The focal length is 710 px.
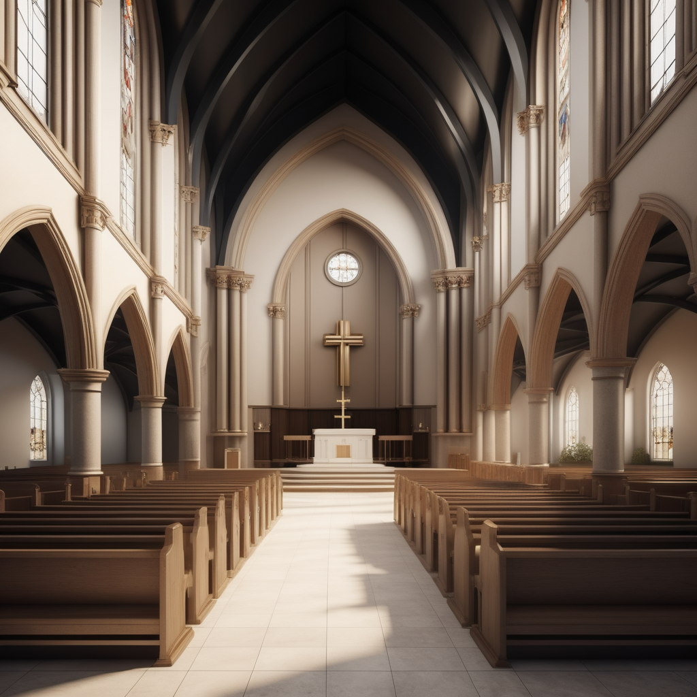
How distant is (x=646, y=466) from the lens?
2130 cm

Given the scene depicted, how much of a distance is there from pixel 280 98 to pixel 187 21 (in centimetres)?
661

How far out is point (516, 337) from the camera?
1967 cm

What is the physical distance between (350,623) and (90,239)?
7.94 meters

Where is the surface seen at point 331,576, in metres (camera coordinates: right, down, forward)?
(-0.19, 2.47, 7.74)

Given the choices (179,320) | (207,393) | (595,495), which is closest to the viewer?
(595,495)

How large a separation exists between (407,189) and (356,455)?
10.2 meters

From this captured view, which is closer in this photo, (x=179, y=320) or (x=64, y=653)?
(x=64, y=653)

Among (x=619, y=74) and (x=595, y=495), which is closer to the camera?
(x=595, y=495)

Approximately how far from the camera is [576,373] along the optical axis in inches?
1094

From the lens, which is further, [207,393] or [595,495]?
[207,393]

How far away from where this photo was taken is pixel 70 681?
4453 mm

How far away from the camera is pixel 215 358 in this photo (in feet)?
81.6

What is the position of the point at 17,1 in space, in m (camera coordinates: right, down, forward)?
(-4.20, -4.40, 9.06)

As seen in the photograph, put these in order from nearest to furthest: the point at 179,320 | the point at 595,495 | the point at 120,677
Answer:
the point at 120,677 → the point at 595,495 → the point at 179,320

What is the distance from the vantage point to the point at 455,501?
8.20 metres

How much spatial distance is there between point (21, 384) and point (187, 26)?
37.1ft

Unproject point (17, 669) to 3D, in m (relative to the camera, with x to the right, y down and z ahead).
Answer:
(-2.16, 2.09, 4.66)

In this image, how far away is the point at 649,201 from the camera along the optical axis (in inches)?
377

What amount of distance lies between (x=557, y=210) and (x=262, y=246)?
13387 mm

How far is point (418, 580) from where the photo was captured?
24.9 ft

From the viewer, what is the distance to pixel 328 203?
2658 cm

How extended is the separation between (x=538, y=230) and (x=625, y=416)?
1062cm
